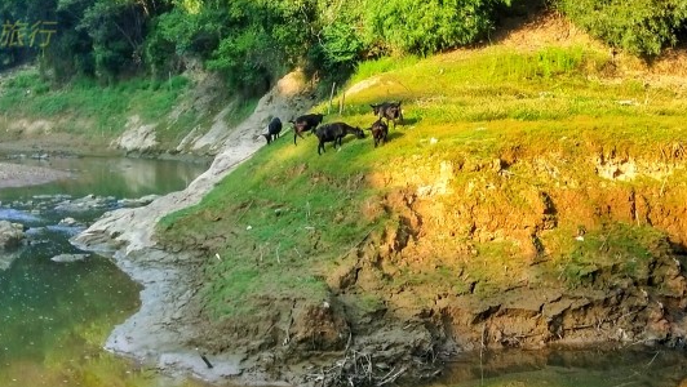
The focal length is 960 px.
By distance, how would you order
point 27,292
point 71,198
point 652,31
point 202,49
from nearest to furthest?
point 27,292 < point 652,31 < point 71,198 < point 202,49

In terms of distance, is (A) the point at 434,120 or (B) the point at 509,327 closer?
(B) the point at 509,327

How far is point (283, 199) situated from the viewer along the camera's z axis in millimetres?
21866

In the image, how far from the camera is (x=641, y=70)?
105 feet

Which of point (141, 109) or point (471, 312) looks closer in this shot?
point (471, 312)

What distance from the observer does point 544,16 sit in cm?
3481

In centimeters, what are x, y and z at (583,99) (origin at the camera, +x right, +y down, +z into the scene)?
(626, -246, 2541)

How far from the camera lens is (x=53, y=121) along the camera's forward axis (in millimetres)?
66537

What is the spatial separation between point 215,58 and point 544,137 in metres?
32.6

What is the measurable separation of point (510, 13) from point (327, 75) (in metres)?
9.52

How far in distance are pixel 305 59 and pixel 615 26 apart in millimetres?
15064

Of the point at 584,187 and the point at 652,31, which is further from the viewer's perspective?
the point at 652,31

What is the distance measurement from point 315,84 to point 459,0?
10908 mm

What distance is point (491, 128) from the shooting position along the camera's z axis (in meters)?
20.6

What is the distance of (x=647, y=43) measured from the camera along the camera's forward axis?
31.2m

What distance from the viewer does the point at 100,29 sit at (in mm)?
62988

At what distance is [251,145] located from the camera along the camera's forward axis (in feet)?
104

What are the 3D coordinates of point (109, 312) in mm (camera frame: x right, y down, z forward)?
(-4736, 2407, 19411)

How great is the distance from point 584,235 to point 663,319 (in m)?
2.14

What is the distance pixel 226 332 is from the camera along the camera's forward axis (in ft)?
55.8

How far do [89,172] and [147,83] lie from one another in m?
16.7

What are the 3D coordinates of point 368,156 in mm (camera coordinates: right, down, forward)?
(542, -807, 21007)

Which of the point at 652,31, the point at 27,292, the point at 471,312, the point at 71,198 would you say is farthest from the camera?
the point at 71,198
